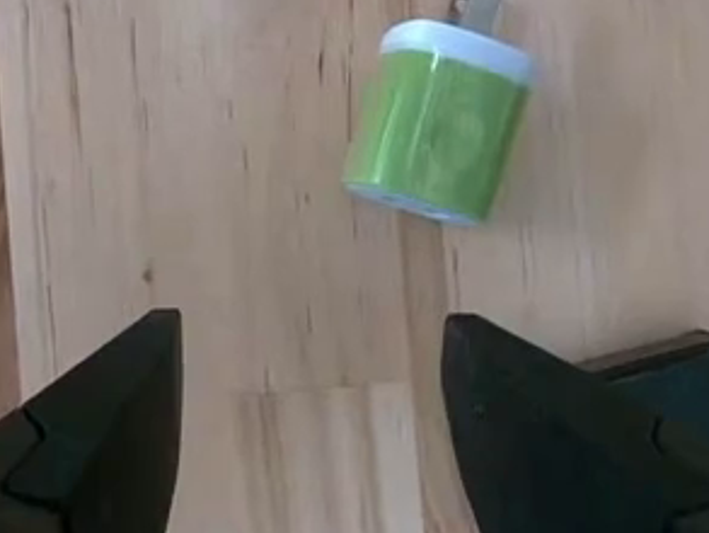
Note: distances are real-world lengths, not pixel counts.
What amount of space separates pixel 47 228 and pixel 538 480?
126 millimetres

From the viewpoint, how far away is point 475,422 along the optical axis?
0.10m

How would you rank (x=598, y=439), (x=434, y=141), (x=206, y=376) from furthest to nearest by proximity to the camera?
(x=206, y=376), (x=434, y=141), (x=598, y=439)

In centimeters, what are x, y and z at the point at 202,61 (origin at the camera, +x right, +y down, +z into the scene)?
(-3.5, -4.7, 17.4)

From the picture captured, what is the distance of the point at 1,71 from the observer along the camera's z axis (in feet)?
0.55

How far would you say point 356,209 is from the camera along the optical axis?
0.18 meters

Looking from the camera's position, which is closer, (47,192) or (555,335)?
(47,192)

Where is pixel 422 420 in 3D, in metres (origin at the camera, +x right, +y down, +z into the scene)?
(0.015, 0.035, 0.184)

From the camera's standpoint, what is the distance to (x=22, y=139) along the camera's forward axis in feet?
0.55

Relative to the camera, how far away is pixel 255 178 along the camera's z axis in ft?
0.58

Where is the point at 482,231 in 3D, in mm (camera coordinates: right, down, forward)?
(28, -8, 185)

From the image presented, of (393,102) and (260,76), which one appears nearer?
(393,102)

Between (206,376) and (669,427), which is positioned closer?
(669,427)

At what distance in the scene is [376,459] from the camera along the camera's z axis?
0.18m

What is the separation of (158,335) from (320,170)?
0.299ft

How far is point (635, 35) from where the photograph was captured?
19.0 cm

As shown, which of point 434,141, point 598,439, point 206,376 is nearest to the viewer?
point 598,439

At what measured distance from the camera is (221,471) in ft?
0.58

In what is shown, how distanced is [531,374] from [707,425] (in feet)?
0.35

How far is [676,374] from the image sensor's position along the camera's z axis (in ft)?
0.58

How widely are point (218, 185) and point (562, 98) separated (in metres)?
0.08

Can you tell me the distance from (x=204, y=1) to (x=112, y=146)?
39 mm

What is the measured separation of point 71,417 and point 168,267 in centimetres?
10.4
